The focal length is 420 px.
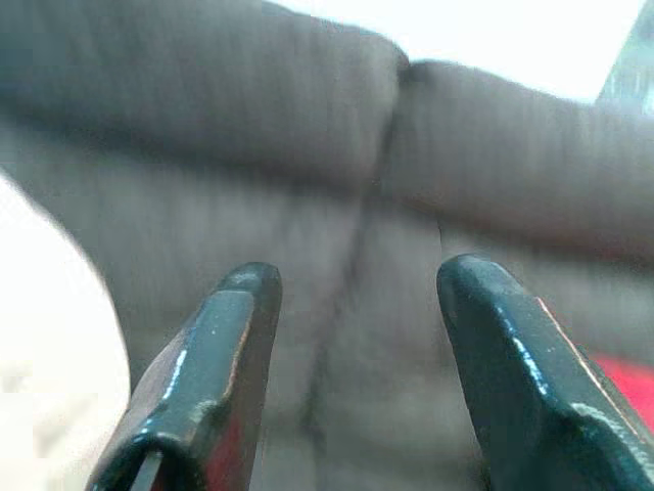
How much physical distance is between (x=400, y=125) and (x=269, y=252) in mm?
216

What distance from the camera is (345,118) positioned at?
472 mm

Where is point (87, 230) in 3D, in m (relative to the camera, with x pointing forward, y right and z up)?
(0.447, -0.260, 0.006)

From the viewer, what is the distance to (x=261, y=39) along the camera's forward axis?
0.43 m

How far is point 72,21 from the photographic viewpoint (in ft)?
1.32

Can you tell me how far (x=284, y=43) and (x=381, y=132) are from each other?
146 mm

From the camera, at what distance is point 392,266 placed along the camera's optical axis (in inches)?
20.55

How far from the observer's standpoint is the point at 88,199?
44.6 cm

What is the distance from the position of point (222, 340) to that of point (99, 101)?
462 mm

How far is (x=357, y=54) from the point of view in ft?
1.51

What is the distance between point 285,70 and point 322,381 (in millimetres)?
380

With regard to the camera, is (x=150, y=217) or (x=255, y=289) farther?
(x=150, y=217)

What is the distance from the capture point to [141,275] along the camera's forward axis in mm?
463

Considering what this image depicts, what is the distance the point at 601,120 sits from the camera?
1.584 ft

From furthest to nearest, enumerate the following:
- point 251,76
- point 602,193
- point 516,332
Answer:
point 602,193
point 251,76
point 516,332

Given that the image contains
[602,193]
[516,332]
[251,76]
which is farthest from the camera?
[602,193]

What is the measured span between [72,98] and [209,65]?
15.1 cm

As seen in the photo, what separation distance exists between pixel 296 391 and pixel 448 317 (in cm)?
48.1

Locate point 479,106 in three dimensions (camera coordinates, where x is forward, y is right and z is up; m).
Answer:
(0.472, 0.175, 0.148)

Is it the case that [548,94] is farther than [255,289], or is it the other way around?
[548,94]

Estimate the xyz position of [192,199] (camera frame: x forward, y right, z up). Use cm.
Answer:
(47.2, -15.3, 4.1)

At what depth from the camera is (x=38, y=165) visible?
0.44 meters

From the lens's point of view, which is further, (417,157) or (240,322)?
(417,157)
